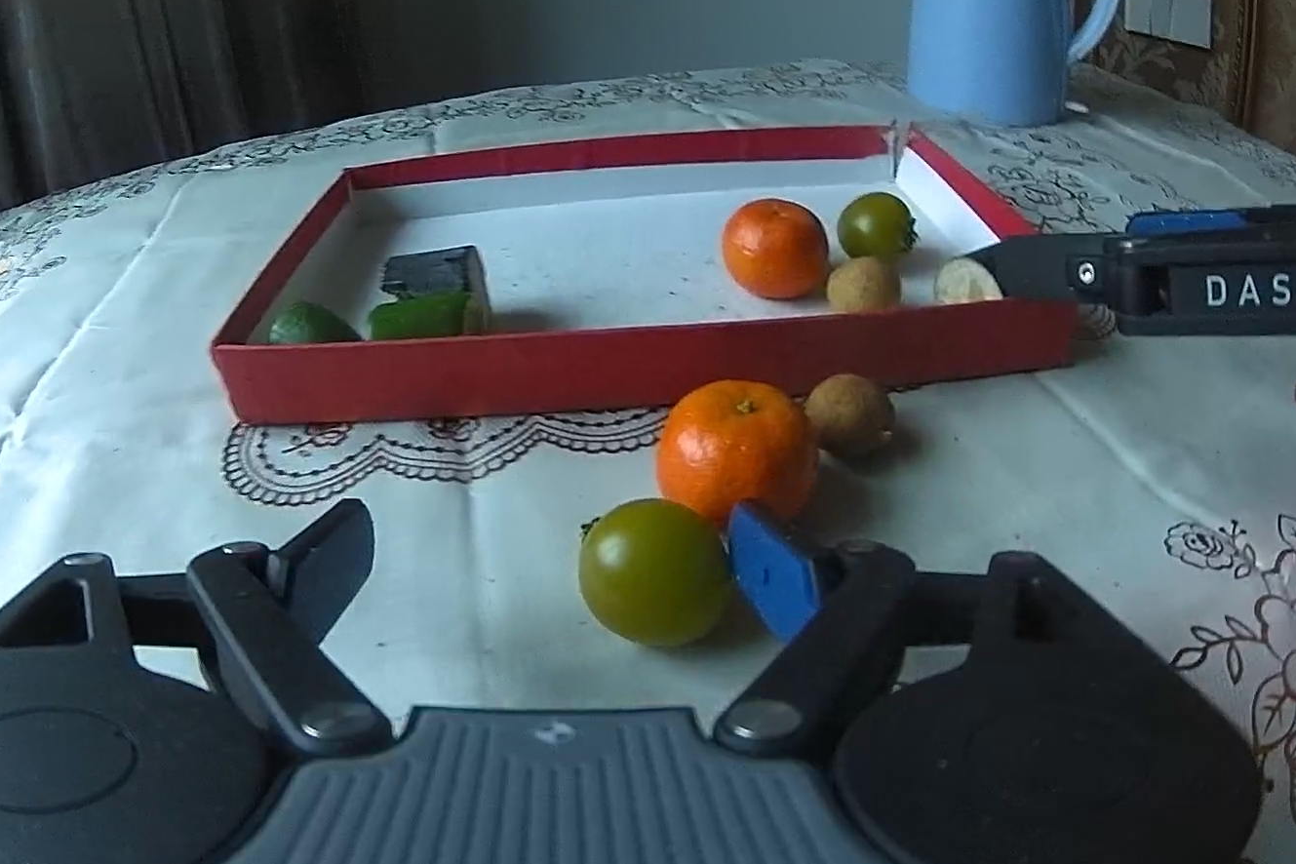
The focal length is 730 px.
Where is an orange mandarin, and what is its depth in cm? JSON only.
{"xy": [737, 451], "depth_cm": 17.4}
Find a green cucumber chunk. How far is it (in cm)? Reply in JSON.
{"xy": [418, 317], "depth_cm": 24.0}
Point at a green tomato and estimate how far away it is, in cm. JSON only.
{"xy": [654, 572], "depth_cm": 14.9}
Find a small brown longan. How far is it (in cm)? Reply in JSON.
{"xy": [849, 414], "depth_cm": 19.9}
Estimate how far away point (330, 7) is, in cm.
122.1
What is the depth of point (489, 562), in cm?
19.0
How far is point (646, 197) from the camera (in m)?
0.39
